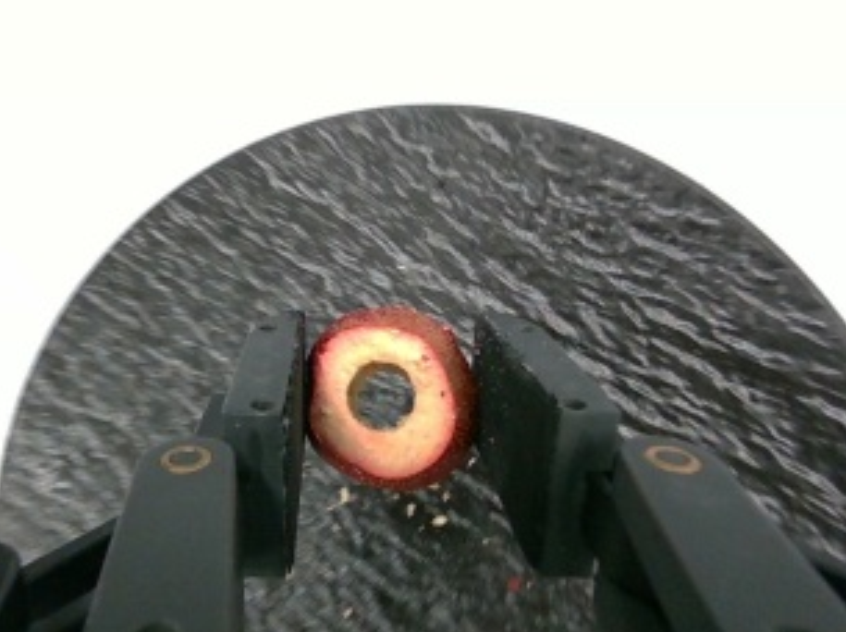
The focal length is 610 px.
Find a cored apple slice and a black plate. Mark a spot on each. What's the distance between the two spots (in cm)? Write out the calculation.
Cored apple slice: pixel (406, 455), depth ≈ 8.1 cm
Black plate: pixel (442, 209), depth ≈ 15.4 cm
Difference across the image ≈ 5.0 cm
Depth difference = 15.4 - 8.1 = 7.3 cm
Straight-line distance = √(difference across the image² + depth difference²) = √(5.0² + 7.3²) = 8.8 cm
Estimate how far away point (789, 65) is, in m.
0.16
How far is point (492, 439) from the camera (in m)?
0.09
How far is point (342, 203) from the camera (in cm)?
16.1
